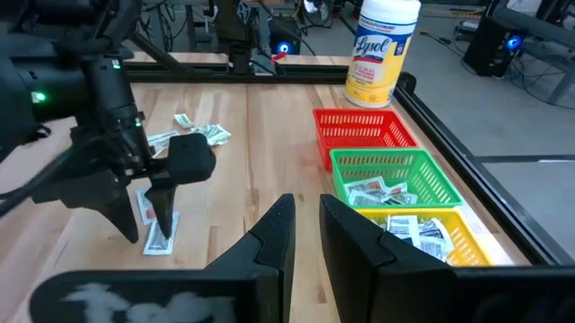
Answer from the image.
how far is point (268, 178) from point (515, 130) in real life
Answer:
Estimated: 264.1 cm.
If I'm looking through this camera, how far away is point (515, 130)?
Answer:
231.0 cm from the camera.
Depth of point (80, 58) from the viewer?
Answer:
Approximately 24.1 cm.
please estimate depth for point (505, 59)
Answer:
It's roughly 292.5 cm from the lens.
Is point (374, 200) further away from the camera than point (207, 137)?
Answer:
No.
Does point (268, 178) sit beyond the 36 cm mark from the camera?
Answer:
Yes.
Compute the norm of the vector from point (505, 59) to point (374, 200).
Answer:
The distance is about 344.7 cm.
